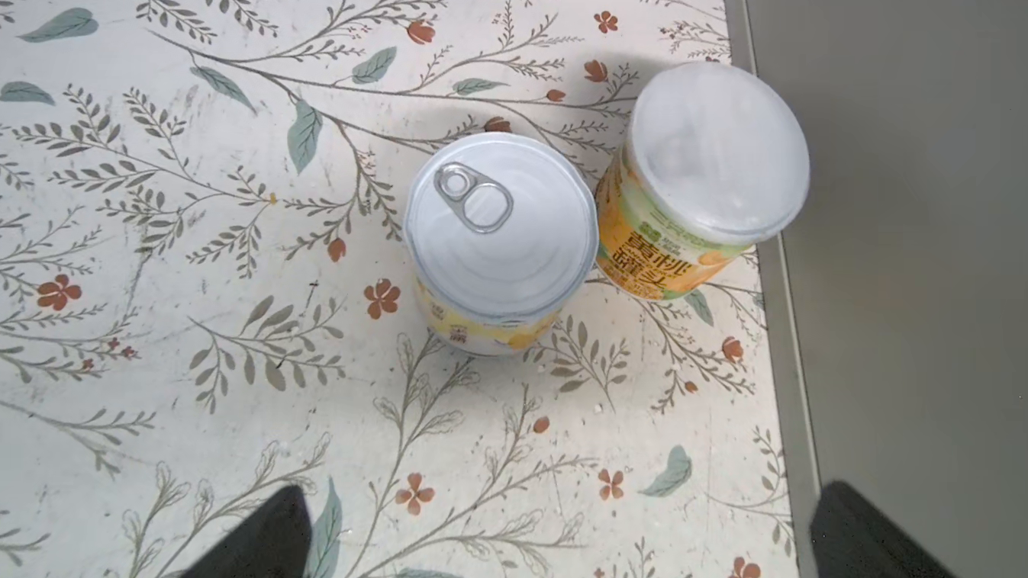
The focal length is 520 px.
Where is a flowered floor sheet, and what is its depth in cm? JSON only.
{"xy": [66, 158], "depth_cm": 23.5}
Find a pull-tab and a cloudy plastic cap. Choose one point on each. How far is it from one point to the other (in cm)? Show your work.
Pull-tab: pixel (487, 207), depth ≈ 20.1 cm
Cloudy plastic cap: pixel (708, 158), depth ≈ 20.0 cm
Gap in the image plane ≈ 8.8 cm
Depth gap = 20.1 - 20.0 = 0.1 cm
Straight-line distance = sqrt(gap in the image plane^2 + depth gap^2) = sqrt(8.8^2 + 0.1^2) = 8.8 cm
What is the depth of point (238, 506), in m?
0.198
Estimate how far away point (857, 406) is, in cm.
21.3
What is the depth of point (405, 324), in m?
0.236
